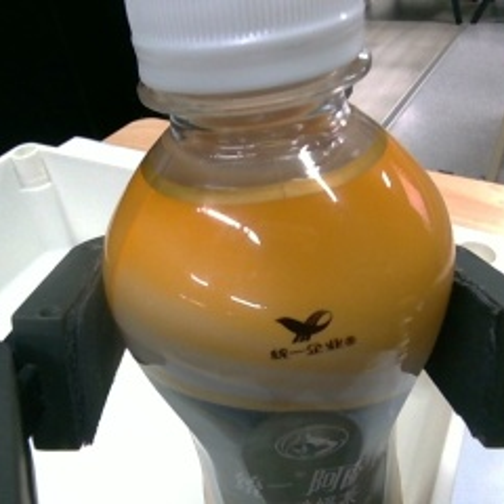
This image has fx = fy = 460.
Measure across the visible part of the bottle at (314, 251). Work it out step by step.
Real span ≈ 5.8 cm
Edge pixels: (106, 251), (452, 251)
Apparent span = 452 − 106 = 346 px
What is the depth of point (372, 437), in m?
0.084
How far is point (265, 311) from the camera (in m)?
0.064
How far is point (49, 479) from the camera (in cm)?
21.7
